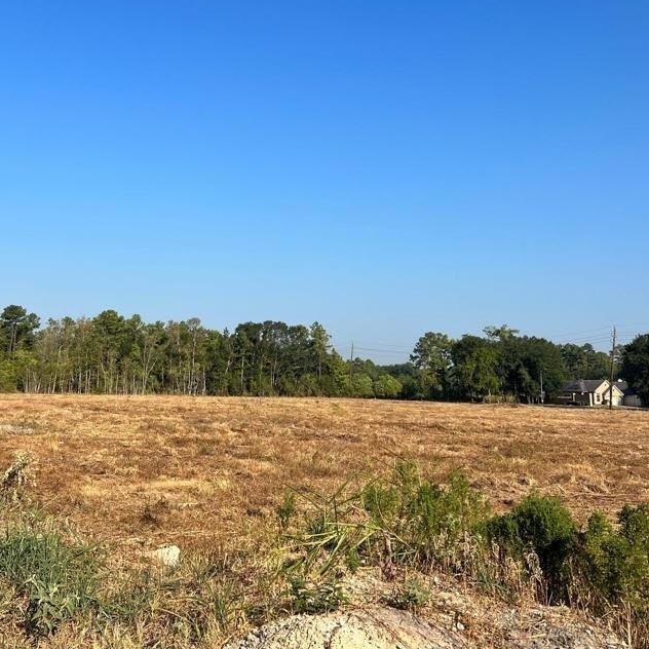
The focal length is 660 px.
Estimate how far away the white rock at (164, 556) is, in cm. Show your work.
Edge pixels: (151, 556), (180, 556)
Actual size ~ 34.3 cm
Apparent size = 180 - 151 = 29 px
Distance from the camera = focal length * actual size / apparent size = 660 * 34.3 / 29 = 780.6 cm
